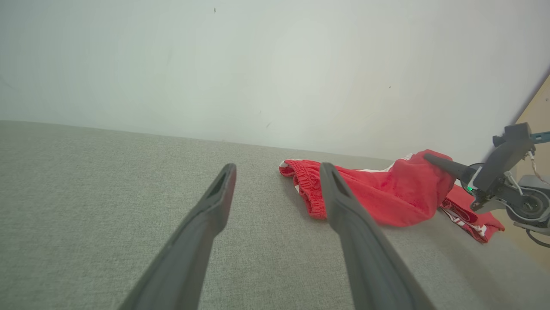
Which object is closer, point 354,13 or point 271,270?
point 271,270

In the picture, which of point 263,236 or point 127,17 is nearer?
point 263,236

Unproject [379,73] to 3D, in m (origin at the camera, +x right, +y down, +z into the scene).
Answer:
(0.327, -0.288, 0.643)

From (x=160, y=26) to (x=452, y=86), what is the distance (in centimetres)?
98.1

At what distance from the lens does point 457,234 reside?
366 mm

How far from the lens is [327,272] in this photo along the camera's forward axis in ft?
0.746

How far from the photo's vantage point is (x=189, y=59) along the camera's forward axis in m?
0.477

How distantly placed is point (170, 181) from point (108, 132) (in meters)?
0.186

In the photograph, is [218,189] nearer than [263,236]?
Yes

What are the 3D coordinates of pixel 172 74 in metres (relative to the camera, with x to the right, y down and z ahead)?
(-0.246, -0.214, 0.481)

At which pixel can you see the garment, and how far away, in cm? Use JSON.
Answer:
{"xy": [387, 193], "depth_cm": 32.5}

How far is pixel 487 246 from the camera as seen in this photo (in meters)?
0.367

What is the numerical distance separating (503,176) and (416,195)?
0.115 m

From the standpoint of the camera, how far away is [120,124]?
0.500 m

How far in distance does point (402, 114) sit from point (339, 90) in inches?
12.07

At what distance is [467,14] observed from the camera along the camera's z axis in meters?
0.623

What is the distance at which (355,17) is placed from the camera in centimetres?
53.7

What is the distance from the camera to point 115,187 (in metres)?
0.242
